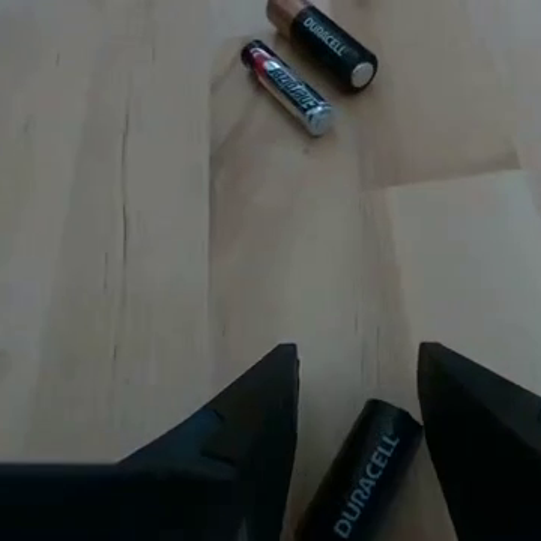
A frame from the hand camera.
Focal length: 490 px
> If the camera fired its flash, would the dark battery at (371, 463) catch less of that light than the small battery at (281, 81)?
no
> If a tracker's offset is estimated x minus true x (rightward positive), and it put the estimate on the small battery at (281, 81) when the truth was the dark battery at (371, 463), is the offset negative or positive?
negative
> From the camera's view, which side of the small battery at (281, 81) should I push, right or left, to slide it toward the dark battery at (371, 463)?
left
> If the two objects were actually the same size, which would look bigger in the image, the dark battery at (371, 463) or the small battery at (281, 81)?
the dark battery
